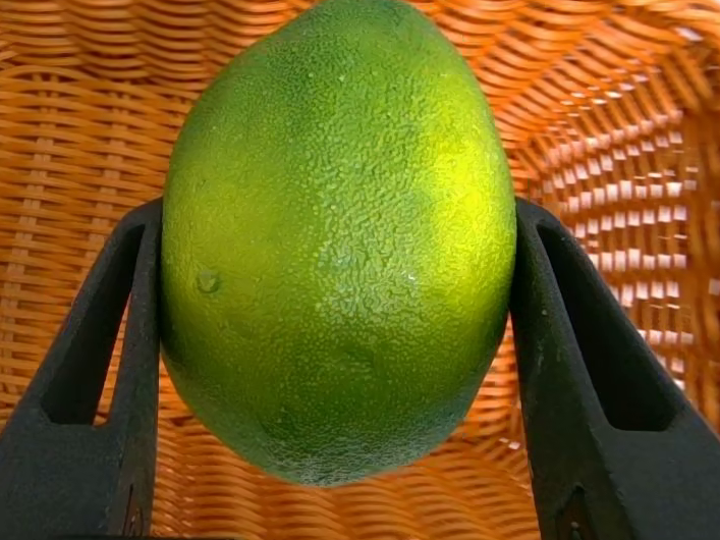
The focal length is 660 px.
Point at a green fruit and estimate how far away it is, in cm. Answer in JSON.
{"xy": [341, 201], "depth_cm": 9.5}
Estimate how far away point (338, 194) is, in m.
0.10
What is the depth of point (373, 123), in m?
0.10
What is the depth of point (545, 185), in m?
0.26
